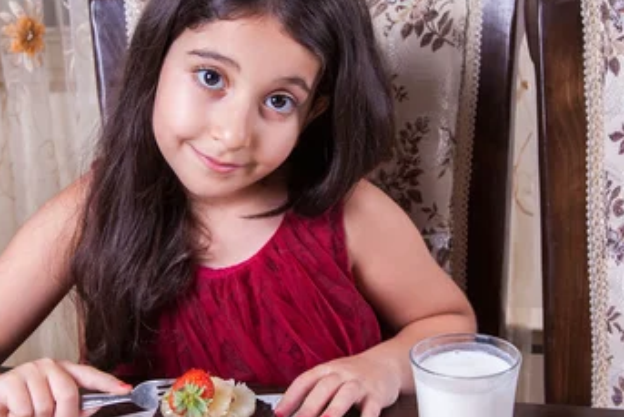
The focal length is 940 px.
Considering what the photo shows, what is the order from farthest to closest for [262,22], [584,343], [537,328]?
[537,328], [584,343], [262,22]

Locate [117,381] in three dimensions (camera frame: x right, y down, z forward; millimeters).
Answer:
(-180, 160, 867)

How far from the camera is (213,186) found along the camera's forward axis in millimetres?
1027

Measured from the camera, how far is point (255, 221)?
117 centimetres

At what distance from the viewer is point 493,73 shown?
4.00ft

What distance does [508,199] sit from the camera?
4.22ft

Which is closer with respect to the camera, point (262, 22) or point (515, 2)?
point (262, 22)

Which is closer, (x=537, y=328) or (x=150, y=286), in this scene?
(x=150, y=286)

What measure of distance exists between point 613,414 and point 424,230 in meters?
0.47

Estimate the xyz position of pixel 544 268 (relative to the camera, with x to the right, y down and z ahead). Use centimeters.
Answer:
(29, 7, 117)

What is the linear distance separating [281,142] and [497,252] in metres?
0.43

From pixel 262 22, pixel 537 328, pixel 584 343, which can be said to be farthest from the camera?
pixel 537 328

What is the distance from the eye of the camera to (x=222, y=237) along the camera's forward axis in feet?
3.82

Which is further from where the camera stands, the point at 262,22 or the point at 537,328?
the point at 537,328

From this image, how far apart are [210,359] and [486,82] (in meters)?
0.50

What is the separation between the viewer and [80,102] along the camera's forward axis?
70.5 inches

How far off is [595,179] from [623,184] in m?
0.03

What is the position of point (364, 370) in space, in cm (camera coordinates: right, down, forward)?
(5, 16, 91)

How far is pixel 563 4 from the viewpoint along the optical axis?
3.61 feet

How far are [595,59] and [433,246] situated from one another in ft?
1.08

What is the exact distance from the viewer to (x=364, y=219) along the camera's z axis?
117 centimetres

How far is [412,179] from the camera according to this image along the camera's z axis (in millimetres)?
1271

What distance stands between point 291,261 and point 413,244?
151mm
